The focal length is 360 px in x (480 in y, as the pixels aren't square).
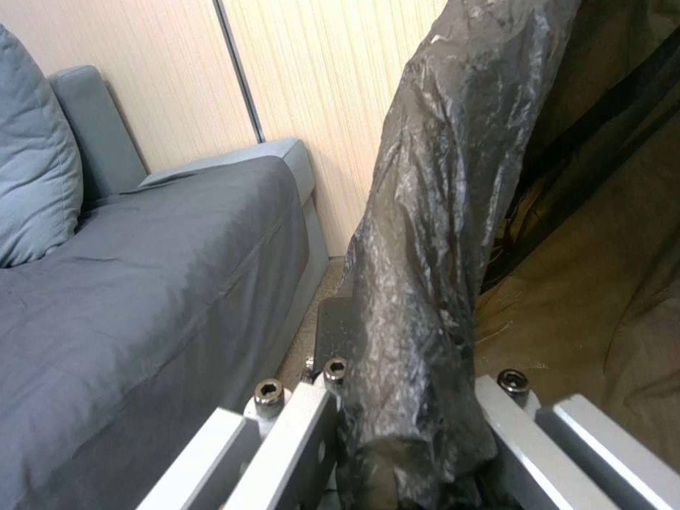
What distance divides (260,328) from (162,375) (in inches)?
7.65

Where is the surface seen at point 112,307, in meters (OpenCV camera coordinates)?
(-0.309, 0.054, 0.485)

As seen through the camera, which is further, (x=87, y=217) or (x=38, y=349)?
(x=87, y=217)

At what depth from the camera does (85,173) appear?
932 mm

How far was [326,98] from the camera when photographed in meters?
0.777

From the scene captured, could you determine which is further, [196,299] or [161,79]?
[161,79]

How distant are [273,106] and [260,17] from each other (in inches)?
5.84

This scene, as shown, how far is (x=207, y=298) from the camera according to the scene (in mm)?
524

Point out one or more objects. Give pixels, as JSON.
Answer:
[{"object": "liner", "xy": [615, 285]}, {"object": "black bag", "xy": [430, 212]}]

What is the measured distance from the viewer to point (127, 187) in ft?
3.211

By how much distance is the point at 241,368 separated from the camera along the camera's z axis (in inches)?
22.74

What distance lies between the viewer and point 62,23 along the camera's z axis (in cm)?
88.1

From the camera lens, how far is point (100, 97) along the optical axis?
93.5 centimetres

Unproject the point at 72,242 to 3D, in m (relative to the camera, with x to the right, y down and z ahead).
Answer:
(-0.586, -0.021, 0.781)

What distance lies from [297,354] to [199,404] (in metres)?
0.288

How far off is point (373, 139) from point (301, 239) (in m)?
0.230

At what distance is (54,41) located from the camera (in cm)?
92.3

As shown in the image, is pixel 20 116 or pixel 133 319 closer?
pixel 133 319
